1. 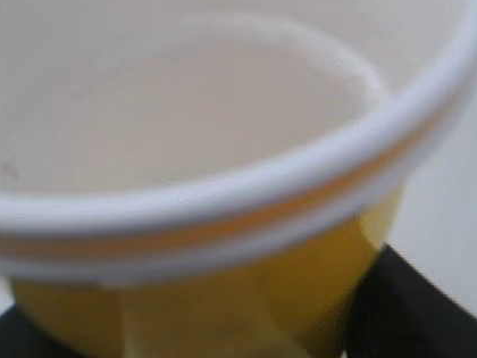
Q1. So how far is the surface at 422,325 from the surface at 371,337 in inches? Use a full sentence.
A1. Measured in 3D, the distance from the surface at 422,325 to the surface at 371,337 is 0.8 inches.

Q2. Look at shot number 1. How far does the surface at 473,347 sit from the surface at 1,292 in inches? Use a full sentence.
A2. Measured in 3D, the distance from the surface at 1,292 to the surface at 473,347 is 5.7 inches.

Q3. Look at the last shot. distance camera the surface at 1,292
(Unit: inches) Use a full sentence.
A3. The camera is separated from the surface at 1,292 by 7.0 inches.

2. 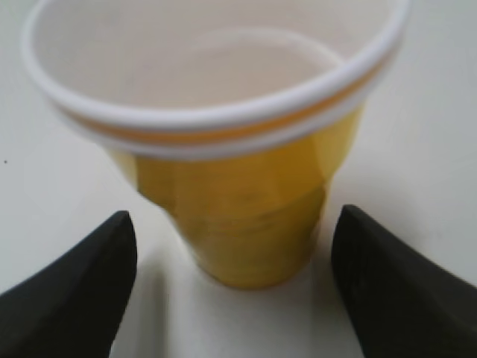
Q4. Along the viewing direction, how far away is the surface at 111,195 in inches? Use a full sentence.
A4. From the viewpoint of this photo, the surface at 111,195 is 6.3 inches away.

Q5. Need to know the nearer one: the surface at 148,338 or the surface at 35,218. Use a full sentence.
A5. Between the surface at 148,338 and the surface at 35,218, the one more in the foreground is the surface at 148,338.

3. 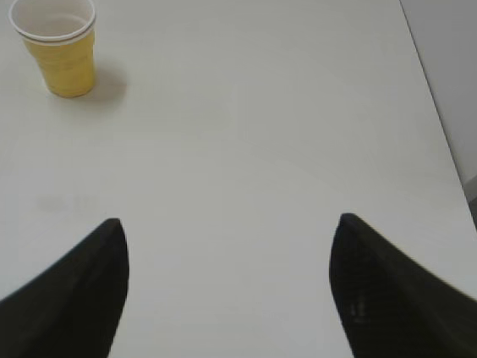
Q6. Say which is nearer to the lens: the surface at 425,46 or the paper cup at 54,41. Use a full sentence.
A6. Comparing how far the surface at 425,46 and the paper cup at 54,41 are from the camera, the nearer is the paper cup at 54,41.

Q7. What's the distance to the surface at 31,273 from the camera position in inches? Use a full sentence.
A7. The estimated depth of the surface at 31,273 from the camera is 13.3 inches.

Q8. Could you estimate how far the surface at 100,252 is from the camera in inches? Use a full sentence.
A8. The surface at 100,252 has a depth from the camera of 3.8 inches.

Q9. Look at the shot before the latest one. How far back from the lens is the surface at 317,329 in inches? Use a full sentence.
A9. From the lens, the surface at 317,329 is about 4.6 inches away.

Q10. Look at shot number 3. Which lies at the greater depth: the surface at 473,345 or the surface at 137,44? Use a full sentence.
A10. Ranking the surface at 473,345 and the surface at 137,44 by depth, the farther comes out as the surface at 137,44.

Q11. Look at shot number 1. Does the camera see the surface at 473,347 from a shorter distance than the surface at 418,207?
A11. yes

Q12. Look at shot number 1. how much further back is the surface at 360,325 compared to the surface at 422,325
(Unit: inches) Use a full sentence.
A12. Relative to the camera, the surface at 360,325 is deeper than the surface at 422,325 by 0.9 inches.

